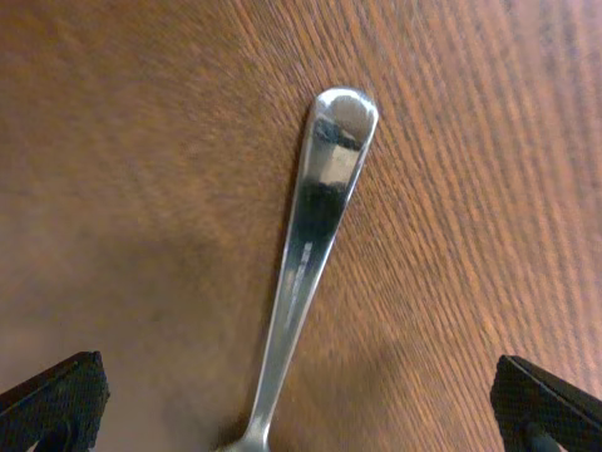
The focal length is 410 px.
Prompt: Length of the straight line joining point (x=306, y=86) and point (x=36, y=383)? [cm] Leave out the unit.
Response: 9.7

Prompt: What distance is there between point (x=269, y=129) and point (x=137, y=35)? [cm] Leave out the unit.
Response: 4.9

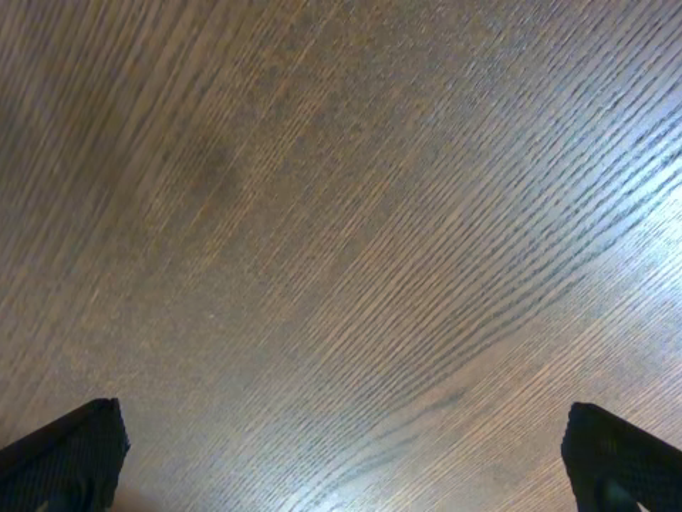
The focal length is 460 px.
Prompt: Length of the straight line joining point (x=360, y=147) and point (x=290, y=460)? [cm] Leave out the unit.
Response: 16.6

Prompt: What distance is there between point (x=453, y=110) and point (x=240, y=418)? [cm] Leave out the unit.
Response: 17.5

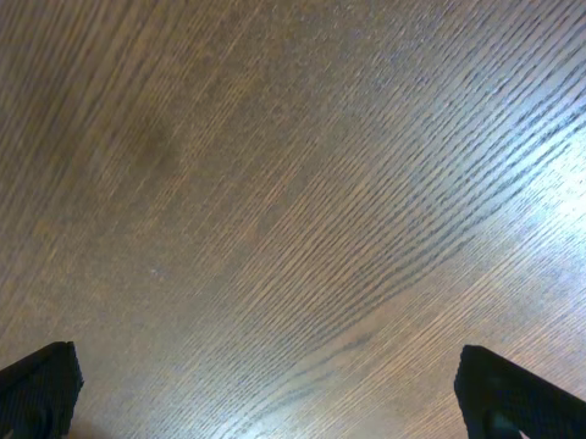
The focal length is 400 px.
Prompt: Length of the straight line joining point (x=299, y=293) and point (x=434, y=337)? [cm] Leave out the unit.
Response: 8.1

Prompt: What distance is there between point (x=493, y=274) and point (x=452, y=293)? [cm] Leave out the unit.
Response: 2.3

